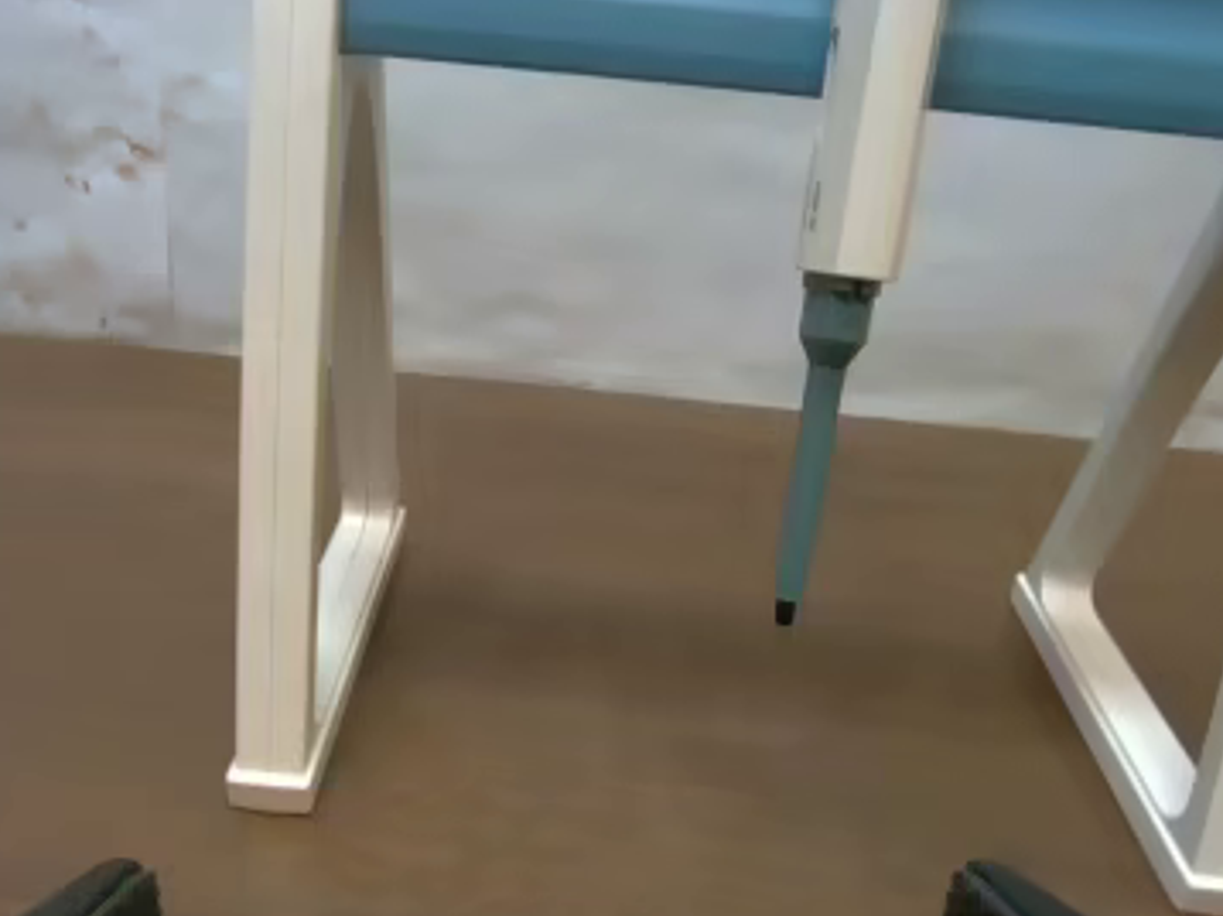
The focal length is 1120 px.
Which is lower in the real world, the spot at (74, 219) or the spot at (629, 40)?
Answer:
The spot at (74, 219)
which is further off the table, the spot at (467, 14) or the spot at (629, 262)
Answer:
The spot at (467, 14)
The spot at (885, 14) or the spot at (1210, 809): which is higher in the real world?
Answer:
The spot at (885, 14)
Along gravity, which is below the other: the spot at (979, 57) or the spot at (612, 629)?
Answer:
The spot at (612, 629)
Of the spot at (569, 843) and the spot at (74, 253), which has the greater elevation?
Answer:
The spot at (74, 253)
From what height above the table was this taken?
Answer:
Around 9.7 inches
